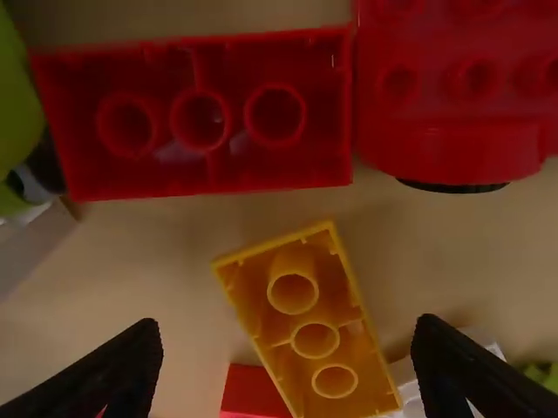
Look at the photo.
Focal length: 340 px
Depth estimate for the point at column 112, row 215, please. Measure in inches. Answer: 4 in
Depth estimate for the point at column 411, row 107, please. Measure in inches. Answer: 3 in
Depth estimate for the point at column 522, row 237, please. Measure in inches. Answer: 4 in
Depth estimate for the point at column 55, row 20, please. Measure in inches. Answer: 3 in
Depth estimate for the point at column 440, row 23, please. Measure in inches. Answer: 3 in
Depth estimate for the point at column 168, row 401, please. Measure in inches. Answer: 5 in
